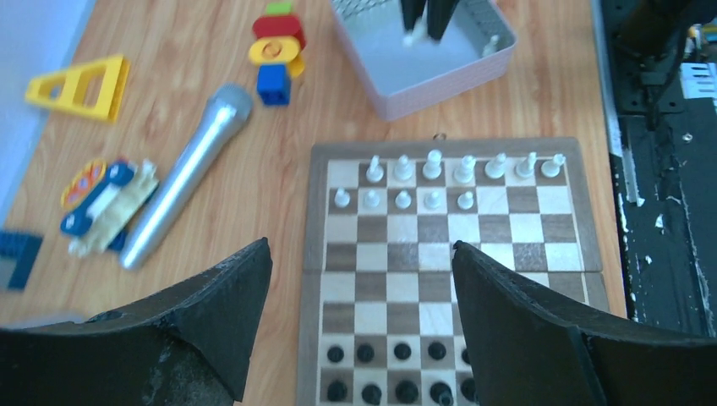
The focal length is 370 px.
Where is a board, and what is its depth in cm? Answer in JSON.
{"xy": [380, 304], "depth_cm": 35.1}
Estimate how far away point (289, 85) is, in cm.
45.9
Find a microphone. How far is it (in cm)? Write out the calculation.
Position in the image: (227, 110)
Edge pixels: (133, 268), (241, 88)
Apparent size = √((241 − 133)² + (268 − 88)²) = 210 px
Real size ≈ 23.1 cm
Distance from the camera = focal length × real size ÷ apparent size = 370 × 23.1 ÷ 210 = 40.7 cm
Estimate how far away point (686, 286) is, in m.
0.356
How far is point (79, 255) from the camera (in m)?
0.419
